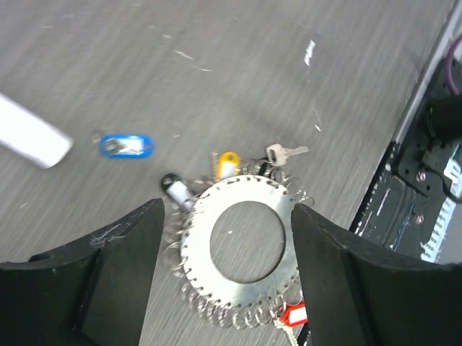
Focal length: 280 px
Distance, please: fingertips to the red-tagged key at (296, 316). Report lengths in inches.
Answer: 8.5 inches
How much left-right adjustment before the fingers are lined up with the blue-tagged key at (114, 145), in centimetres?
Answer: left by 10.8 centimetres
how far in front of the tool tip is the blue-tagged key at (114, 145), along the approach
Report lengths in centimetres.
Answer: 10.6 centimetres
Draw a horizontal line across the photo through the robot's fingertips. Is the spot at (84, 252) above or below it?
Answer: below
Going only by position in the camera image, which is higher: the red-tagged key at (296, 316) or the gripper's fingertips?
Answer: the gripper's fingertips
